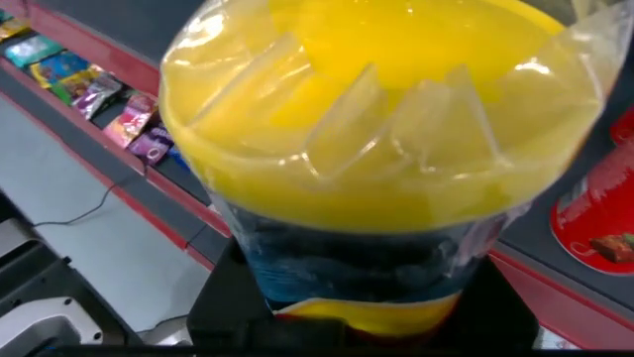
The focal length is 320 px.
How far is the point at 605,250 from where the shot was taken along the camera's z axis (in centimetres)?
20.3

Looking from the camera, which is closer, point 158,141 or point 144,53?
point 144,53

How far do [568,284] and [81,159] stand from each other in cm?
164.6

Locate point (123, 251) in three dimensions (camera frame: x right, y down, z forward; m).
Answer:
(-0.722, 0.270, 1.239)

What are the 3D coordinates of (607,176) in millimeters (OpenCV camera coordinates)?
(178, -3, 197)

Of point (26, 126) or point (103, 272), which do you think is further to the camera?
point (26, 126)

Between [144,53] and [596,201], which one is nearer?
[596,201]

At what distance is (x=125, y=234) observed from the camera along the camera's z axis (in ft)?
4.172

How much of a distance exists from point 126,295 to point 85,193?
1.707ft

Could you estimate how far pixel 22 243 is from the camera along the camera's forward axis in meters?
0.412

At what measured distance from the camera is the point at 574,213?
0.701 feet

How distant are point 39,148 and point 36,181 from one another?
201mm

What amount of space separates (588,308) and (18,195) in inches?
74.70

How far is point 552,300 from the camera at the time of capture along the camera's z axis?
22.4 cm

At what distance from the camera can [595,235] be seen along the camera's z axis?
0.664 ft

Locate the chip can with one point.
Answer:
(376,248)

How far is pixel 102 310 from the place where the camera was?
404 mm

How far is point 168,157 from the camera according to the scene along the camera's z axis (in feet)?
2.762
